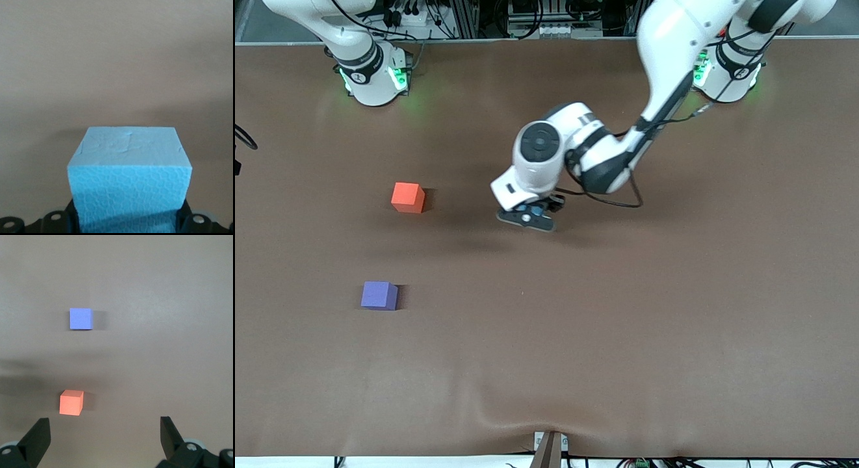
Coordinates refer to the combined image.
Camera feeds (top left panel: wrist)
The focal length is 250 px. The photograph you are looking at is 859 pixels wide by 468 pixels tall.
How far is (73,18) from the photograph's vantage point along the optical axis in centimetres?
19.7

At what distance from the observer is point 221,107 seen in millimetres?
224

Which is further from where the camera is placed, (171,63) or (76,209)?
(171,63)

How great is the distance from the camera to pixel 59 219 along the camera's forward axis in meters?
0.119

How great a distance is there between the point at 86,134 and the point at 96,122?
0.204ft

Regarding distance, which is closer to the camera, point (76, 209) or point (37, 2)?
point (76, 209)

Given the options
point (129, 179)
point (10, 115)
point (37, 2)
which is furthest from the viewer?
point (10, 115)

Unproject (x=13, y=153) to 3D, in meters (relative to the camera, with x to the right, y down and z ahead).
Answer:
(-0.088, 0.032, 0.225)

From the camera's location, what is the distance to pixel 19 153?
0.737 feet

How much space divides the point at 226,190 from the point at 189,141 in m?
0.070

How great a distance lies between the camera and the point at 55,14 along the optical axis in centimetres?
19.7

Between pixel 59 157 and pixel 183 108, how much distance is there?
0.120 meters

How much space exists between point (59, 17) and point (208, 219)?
0.176m

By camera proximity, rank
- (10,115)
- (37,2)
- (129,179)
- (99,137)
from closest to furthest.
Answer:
(129,179) → (99,137) → (37,2) → (10,115)

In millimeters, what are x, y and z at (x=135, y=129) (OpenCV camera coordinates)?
(13, 9, 168)

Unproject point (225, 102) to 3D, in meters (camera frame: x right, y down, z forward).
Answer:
(0.104, -0.013, 0.223)

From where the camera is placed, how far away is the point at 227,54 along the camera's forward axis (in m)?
0.212

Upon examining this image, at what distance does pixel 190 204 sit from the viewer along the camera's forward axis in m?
0.249

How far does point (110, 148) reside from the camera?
0.139 m

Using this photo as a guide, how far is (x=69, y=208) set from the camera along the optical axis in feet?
0.434

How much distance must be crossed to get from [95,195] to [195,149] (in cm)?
13.9

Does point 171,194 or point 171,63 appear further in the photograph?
point 171,63
